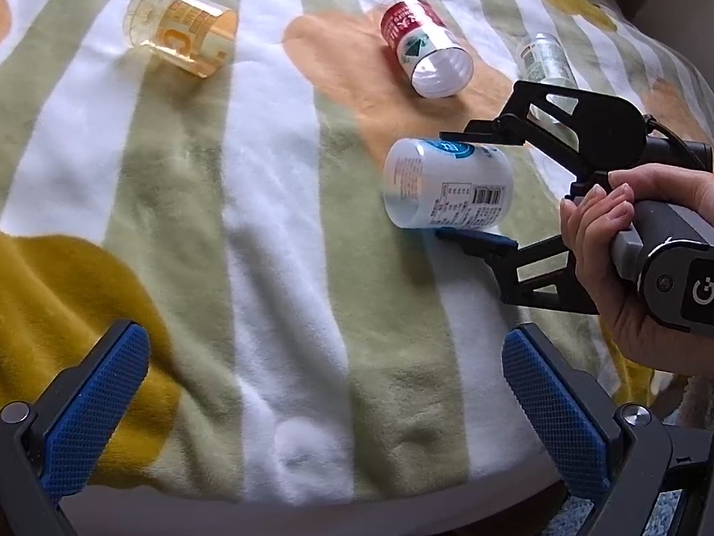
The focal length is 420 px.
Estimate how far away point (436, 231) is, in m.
0.277
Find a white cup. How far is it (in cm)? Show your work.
Position in the image: (448, 190)
Opposite edges: (447, 227), (448, 142)
Apparent size = sqrt((448 - 447)^2 + (227 - 142)^2) = 85 px
Actual size: about 5.2 cm
Depth = focal length * actual size / apparent size = 420 * 5.2 / 85 = 25.7 cm
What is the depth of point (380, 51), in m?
0.403
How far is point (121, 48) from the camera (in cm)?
30.6
